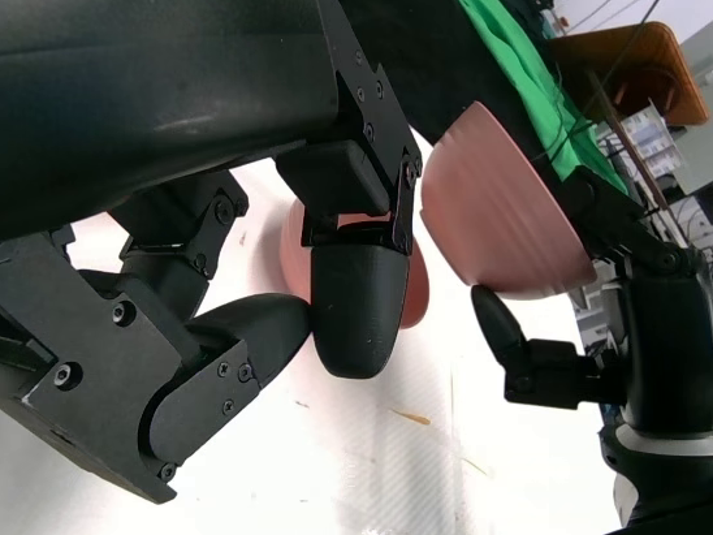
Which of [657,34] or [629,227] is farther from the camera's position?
[657,34]

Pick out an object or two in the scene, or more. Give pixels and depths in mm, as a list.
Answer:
- held bowl [497, 212]: 247 mm

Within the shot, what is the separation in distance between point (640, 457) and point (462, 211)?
0.14 meters

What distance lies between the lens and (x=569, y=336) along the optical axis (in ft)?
2.56

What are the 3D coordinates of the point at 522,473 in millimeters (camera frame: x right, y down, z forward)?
(154, 191, 482)

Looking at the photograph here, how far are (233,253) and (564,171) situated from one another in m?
0.84

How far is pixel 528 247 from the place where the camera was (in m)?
0.24

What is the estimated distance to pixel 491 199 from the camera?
0.813 feet

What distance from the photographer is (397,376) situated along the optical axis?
401mm

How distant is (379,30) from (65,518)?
2.850 feet

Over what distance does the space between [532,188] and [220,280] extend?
0.596 feet

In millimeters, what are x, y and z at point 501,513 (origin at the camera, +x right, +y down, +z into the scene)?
(119, 202, 426)

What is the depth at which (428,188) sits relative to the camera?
0.28 m

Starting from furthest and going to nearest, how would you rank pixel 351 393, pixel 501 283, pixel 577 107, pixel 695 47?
pixel 695 47 > pixel 577 107 > pixel 351 393 > pixel 501 283

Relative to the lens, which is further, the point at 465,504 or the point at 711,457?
the point at 465,504

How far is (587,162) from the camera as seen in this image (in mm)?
1078

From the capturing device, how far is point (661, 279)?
0.746 feet

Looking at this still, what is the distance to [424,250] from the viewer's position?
53.7 cm
